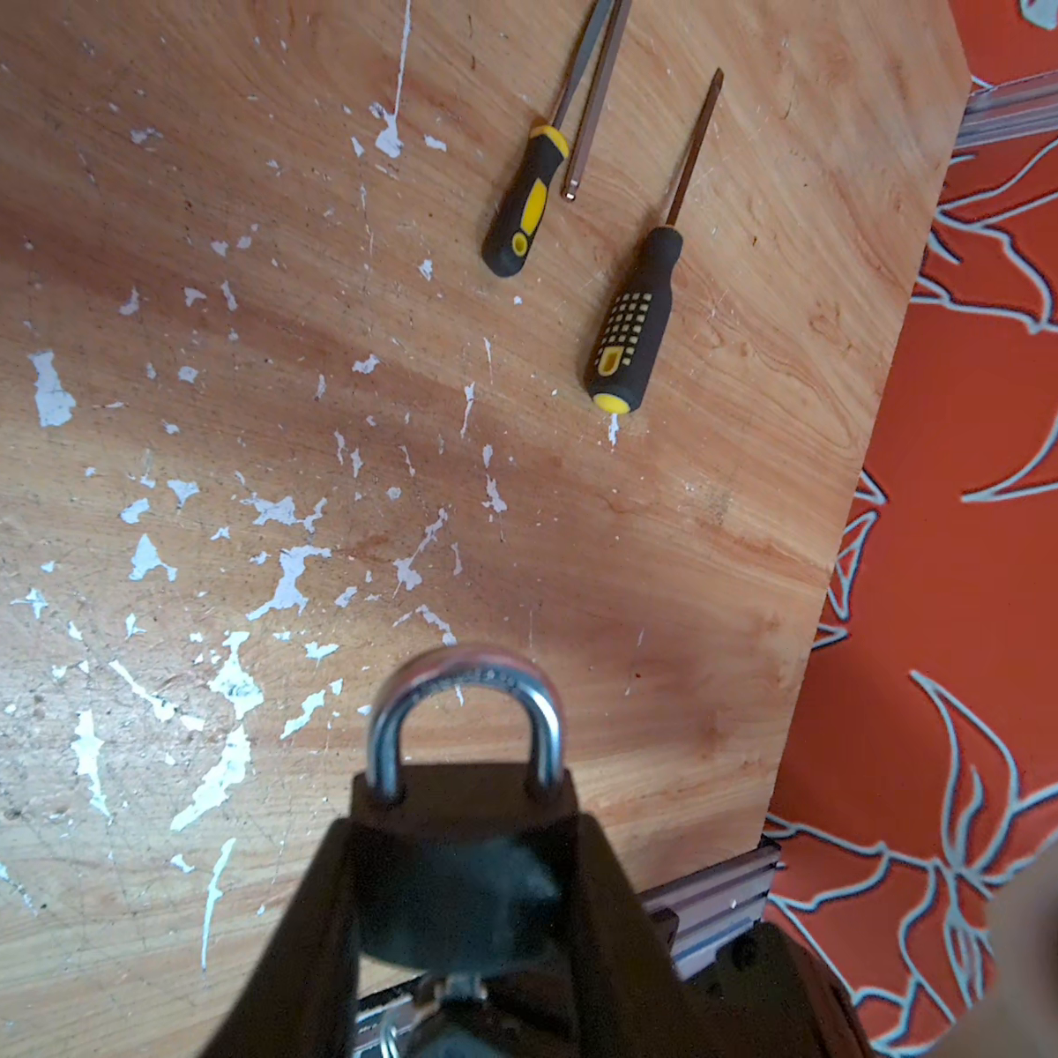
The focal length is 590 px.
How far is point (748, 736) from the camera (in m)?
0.52
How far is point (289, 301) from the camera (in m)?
0.21
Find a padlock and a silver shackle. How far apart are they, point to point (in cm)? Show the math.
Padlock: pixel (464, 831), depth ≈ 7.9 cm
Silver shackle: pixel (452, 666), depth ≈ 7.5 cm
Difference across the image ≈ 2.2 cm
Depth difference = 7.9 − 7.5 = 0.4 cm
Straight-line distance = √(difference across the image² + depth difference²) = √(2.2² + 0.4²) = 2.2 cm
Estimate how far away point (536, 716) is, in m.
0.08
